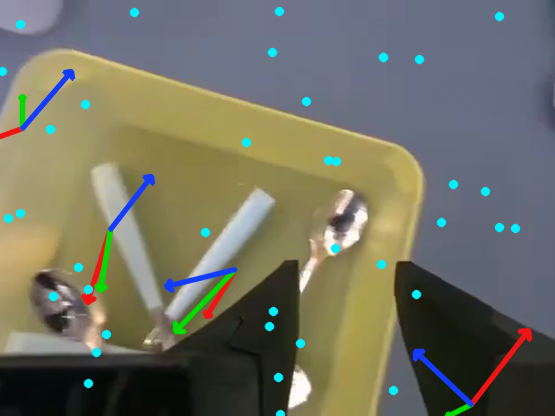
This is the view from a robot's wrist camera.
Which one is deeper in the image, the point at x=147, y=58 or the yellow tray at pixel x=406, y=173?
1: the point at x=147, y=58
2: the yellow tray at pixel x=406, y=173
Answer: 1
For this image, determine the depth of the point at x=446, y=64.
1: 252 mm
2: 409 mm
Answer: 1
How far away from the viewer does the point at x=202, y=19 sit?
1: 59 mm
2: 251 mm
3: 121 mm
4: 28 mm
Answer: 2
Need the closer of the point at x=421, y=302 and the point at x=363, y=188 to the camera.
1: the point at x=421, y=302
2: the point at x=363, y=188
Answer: 1
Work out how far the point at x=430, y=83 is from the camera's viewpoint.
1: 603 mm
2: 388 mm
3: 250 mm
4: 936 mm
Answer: 3
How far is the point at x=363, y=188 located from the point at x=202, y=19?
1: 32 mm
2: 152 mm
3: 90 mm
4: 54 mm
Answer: 2
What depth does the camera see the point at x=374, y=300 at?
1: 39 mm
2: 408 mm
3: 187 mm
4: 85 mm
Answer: 3
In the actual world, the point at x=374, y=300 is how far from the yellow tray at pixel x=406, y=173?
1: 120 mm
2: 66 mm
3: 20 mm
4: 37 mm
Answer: 2
